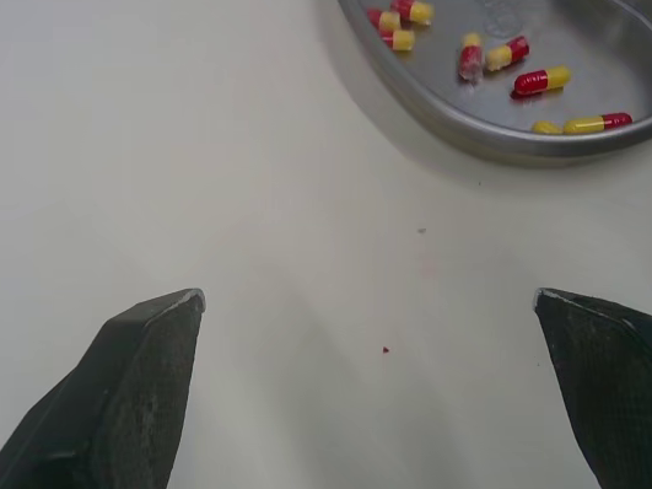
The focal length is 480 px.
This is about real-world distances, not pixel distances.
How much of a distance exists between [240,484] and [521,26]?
18.6cm

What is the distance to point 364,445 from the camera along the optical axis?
136mm

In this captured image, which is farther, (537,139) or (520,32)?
(520,32)

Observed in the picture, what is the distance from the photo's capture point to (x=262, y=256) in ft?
0.522

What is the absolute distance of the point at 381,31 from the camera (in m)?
0.185

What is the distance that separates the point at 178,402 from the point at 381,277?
8.2cm

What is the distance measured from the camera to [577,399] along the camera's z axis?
3.34 inches

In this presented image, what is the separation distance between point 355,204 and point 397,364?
54mm

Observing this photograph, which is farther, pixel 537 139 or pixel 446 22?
pixel 446 22

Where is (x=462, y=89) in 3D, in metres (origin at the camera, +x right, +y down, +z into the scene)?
(0.049, -0.056, 0.175)

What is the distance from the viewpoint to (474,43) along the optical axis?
0.600 feet

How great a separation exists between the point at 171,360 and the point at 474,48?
0.159m

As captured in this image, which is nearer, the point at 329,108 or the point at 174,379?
the point at 174,379

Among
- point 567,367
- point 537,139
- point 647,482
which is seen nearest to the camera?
point 647,482

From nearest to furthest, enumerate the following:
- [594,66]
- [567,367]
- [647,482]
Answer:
[647,482] < [567,367] < [594,66]

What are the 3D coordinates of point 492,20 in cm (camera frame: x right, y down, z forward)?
(6.4, -8.6, 18.7)

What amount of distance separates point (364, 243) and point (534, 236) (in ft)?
0.177

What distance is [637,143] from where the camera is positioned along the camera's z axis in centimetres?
14.8

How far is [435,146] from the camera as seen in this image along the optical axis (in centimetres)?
17.0

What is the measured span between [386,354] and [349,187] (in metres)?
0.057

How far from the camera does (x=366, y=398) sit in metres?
0.141

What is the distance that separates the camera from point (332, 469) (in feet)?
0.440

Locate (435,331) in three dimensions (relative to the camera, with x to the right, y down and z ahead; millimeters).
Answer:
(33, 26, 145)
